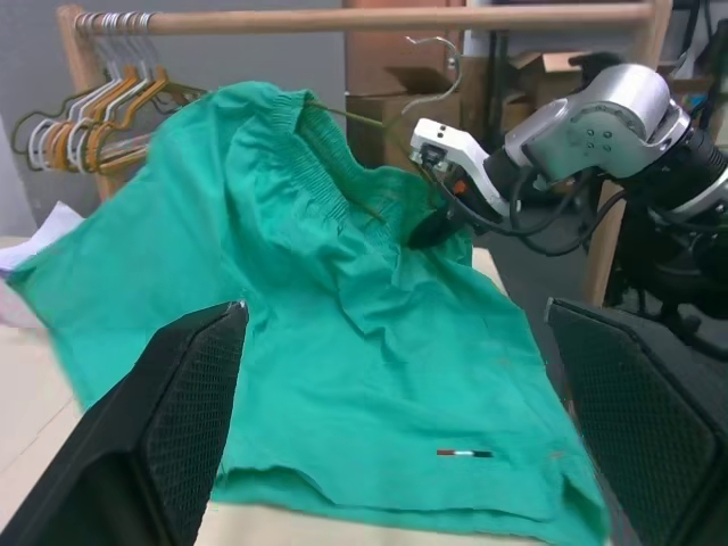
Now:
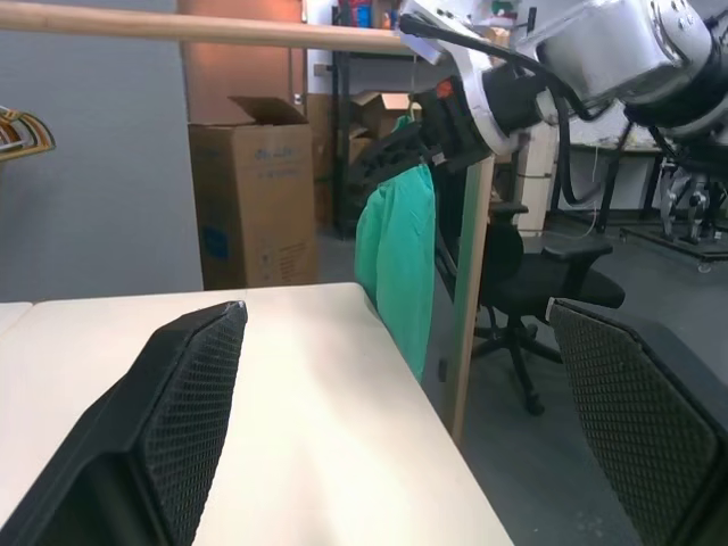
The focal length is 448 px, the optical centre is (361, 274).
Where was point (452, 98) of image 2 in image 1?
moved
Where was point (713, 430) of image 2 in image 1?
on the gripper
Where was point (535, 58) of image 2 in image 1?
moved
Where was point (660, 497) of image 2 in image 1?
on the gripper
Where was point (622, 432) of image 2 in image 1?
on the gripper
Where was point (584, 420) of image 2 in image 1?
on the gripper
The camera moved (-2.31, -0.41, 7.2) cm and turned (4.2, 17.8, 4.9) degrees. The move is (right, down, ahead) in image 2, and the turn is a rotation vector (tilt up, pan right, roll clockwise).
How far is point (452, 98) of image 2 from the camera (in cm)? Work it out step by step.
Same point in image 1: it moved, so can't triangulate
Depth ≈ 29.5 cm
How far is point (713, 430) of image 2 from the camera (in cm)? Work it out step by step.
Same point in image 1: it moves with the camera, so can't triangulate
Depth ≈ 5.7 cm
